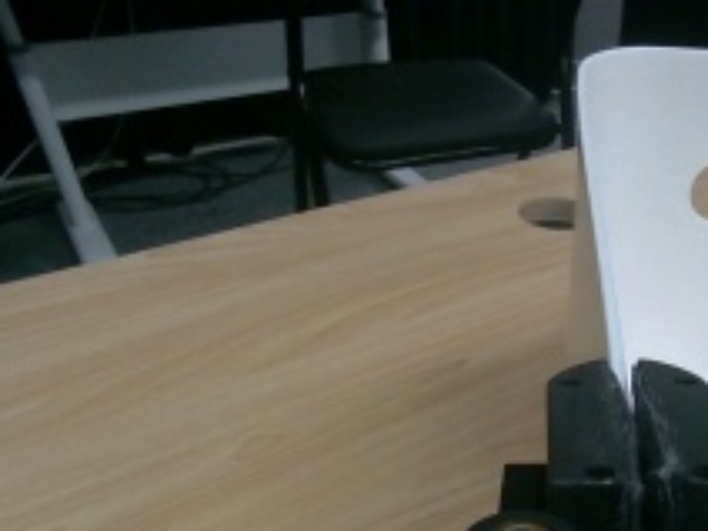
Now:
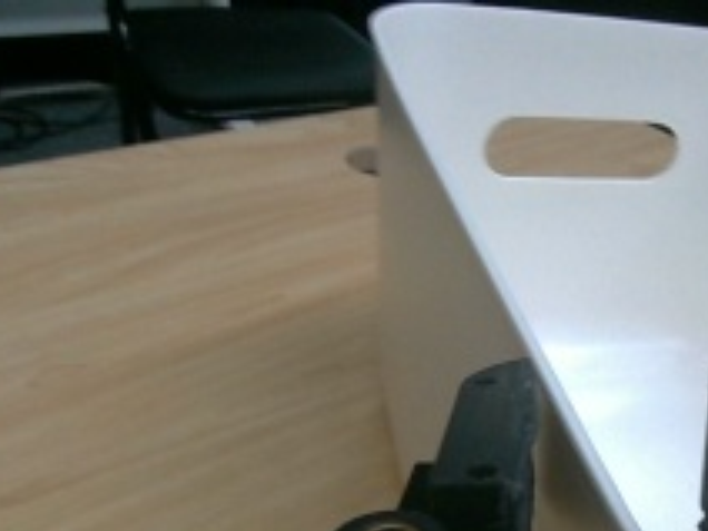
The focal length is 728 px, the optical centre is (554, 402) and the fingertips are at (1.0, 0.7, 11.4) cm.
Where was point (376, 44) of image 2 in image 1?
[576, 89]
